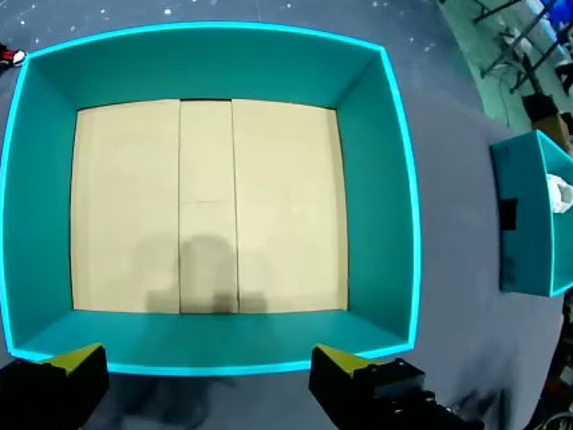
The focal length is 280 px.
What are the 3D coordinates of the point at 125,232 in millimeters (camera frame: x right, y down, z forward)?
(-188, 18, 294)

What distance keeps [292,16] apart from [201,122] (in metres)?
0.258

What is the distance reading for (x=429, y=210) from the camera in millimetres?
416

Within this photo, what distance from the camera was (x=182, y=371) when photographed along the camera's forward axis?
0.569 feet

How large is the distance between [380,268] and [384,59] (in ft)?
0.719

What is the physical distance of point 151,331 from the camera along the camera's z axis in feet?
0.772

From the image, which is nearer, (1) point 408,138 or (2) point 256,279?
(1) point 408,138

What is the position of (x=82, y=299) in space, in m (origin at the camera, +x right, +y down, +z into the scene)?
(-0.247, 0.101, 0.270)

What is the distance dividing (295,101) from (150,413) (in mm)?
465

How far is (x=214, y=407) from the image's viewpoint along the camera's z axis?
0.304 meters

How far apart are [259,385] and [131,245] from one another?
24.3 cm

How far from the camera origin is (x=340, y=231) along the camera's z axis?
36.5cm

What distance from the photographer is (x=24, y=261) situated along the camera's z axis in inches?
6.90

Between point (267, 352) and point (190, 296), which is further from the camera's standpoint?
point (190, 296)

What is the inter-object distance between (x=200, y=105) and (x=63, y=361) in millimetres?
334

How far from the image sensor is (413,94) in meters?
0.435

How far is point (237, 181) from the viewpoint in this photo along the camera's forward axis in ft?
1.100

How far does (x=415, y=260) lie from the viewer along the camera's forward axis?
0.236 meters

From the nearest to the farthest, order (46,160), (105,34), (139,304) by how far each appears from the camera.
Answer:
(105,34), (46,160), (139,304)

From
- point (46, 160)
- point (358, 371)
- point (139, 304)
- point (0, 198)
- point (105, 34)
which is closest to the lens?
point (358, 371)

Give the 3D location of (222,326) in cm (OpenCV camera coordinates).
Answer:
(-6.2, 11.4, 26.9)

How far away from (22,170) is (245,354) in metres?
0.268

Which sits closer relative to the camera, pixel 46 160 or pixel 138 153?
pixel 46 160
